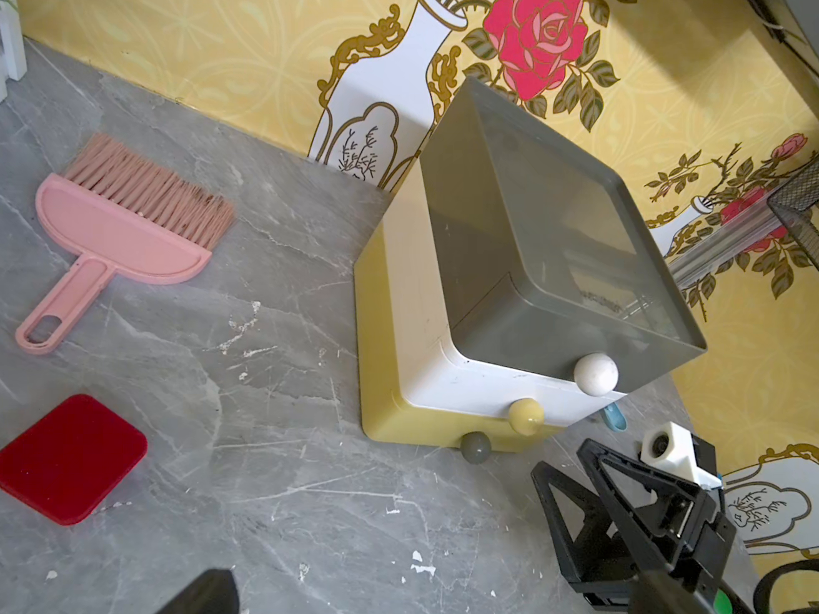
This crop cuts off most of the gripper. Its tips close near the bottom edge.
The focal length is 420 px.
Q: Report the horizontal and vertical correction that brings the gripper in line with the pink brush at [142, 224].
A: Just 23.7 cm left and 2.4 cm up.
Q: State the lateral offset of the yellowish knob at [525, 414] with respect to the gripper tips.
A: 8.0 cm right or so.
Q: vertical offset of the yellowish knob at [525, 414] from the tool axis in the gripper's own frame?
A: It's 10.4 cm down.
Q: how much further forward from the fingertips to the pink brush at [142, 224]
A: Close to 29.5 cm.
